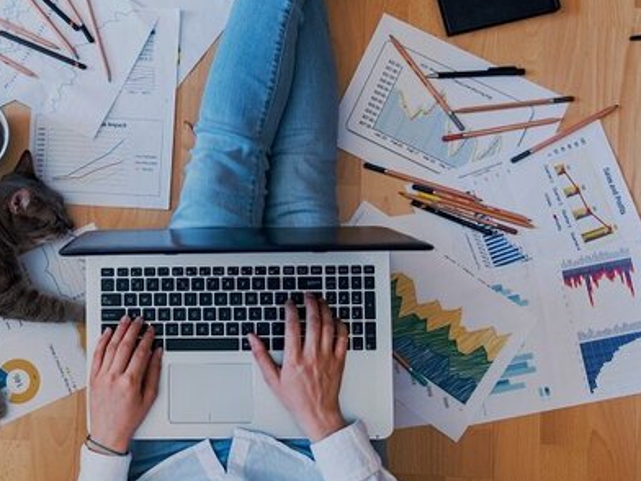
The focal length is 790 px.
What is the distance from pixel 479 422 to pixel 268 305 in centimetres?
45

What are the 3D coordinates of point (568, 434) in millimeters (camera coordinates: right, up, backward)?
(383, -305, -1312)

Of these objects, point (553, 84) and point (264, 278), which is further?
point (553, 84)

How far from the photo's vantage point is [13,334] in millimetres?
1215

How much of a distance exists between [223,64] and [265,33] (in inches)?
3.1

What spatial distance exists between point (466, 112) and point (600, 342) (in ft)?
1.39

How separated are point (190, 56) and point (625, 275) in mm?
782

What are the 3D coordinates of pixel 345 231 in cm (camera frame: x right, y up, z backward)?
(3, 1, -107)

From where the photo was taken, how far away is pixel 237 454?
3.32 feet

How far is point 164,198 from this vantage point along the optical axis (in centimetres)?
126

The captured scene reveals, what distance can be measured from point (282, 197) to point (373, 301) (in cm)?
25

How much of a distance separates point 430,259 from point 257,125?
1.18 ft

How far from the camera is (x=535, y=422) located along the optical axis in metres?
1.31

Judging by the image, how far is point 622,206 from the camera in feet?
4.43

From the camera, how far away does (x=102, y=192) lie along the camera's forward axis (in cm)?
125

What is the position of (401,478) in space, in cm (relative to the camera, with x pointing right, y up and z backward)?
(12, -37, -128)

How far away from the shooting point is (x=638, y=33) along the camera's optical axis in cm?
138

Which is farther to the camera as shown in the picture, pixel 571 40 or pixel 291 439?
pixel 571 40

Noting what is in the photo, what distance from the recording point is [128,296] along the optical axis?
102cm

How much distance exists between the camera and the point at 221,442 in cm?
105

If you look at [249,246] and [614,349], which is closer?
[249,246]
